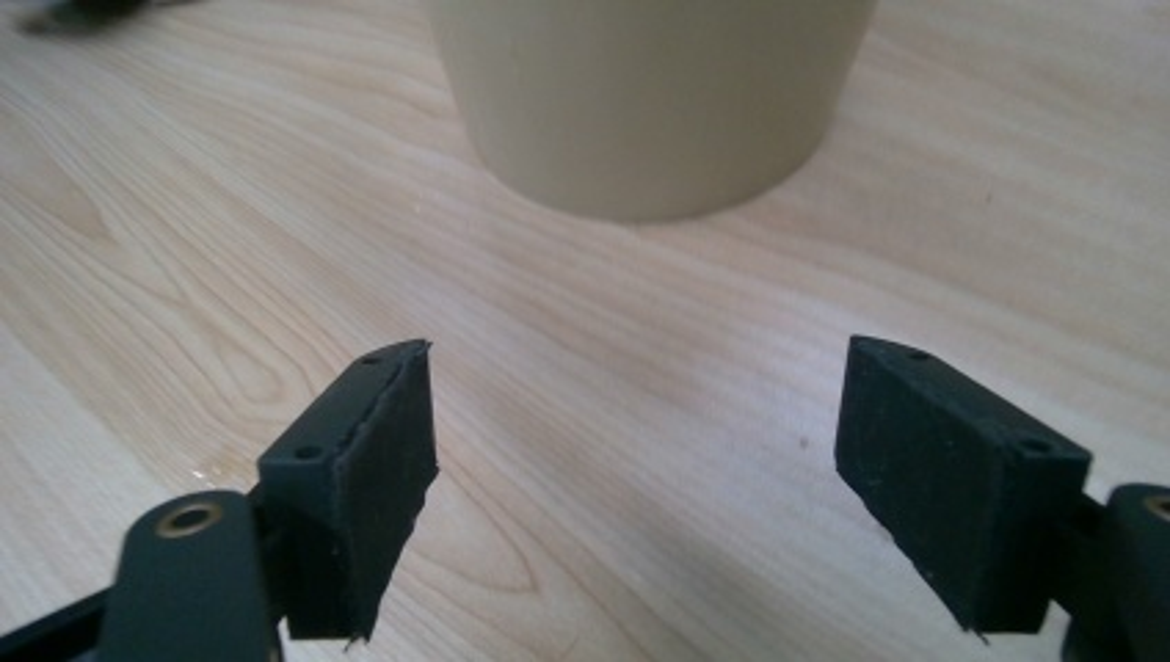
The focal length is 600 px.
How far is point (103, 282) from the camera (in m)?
0.20
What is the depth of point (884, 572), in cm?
12.9
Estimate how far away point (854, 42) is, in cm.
16.8
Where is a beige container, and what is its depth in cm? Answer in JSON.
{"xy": [647, 103], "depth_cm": 15.1}
